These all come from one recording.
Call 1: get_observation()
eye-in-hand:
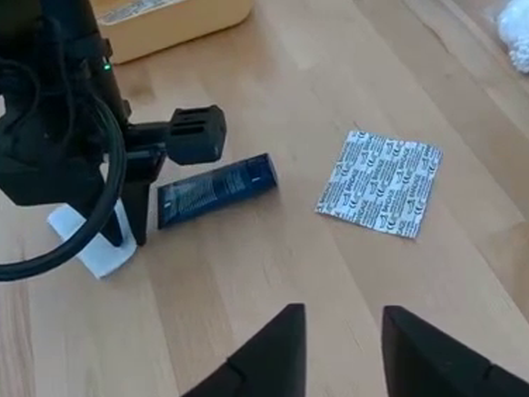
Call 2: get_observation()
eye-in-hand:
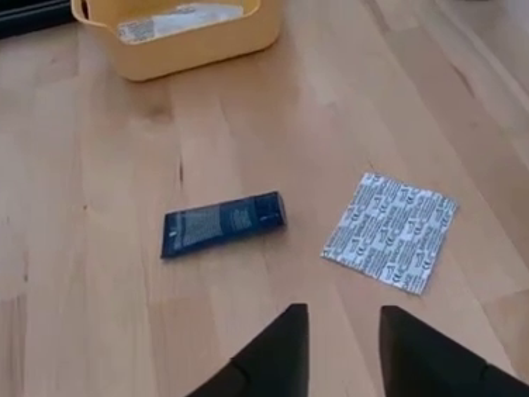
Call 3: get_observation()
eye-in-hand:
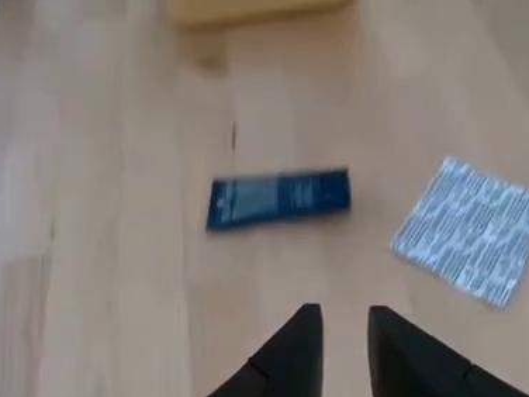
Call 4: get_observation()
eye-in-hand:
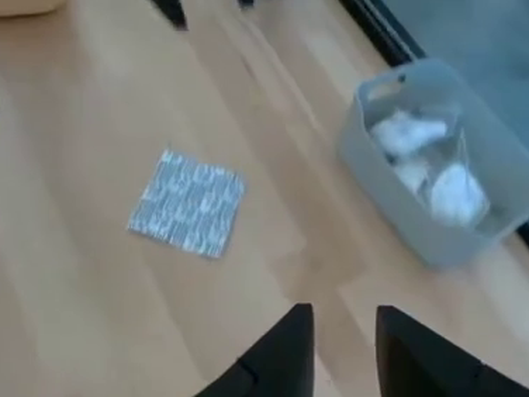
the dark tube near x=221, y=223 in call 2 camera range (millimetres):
359
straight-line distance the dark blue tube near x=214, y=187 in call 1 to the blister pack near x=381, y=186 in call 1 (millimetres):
135
